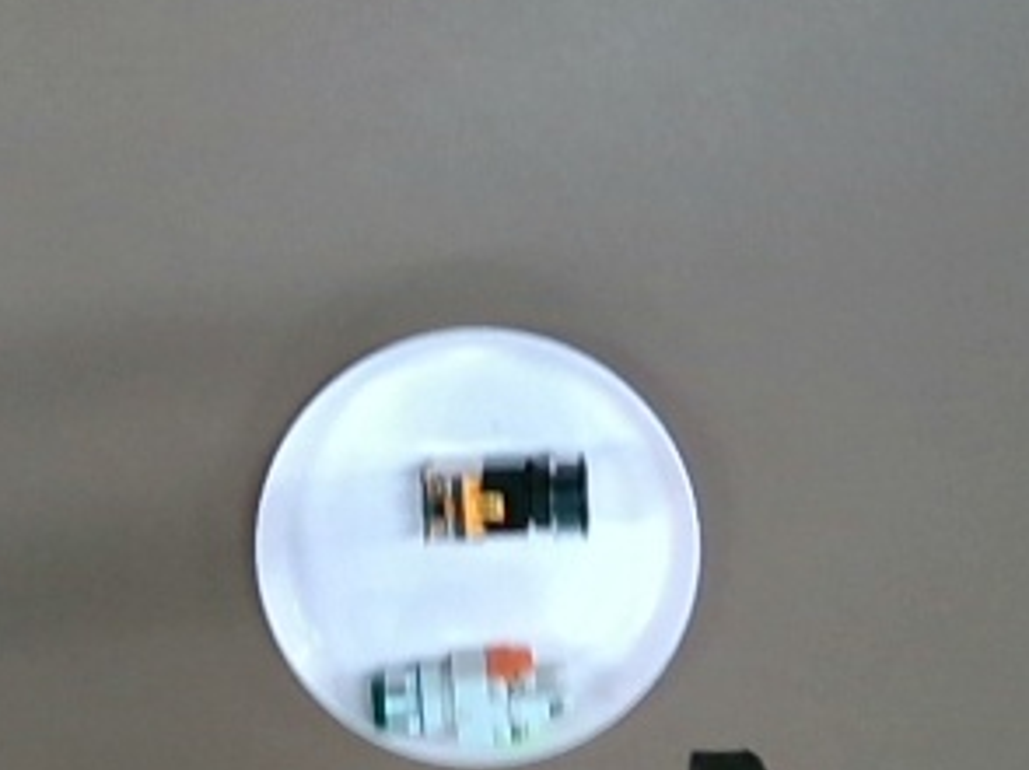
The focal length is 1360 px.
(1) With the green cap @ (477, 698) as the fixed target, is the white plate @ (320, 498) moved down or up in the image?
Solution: down
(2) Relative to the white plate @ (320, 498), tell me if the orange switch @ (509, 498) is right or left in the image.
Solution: right
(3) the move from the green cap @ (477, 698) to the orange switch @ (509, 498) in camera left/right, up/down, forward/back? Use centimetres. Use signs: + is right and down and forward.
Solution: [1.1, -8.5, -1.5]
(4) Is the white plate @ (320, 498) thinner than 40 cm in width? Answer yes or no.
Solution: yes
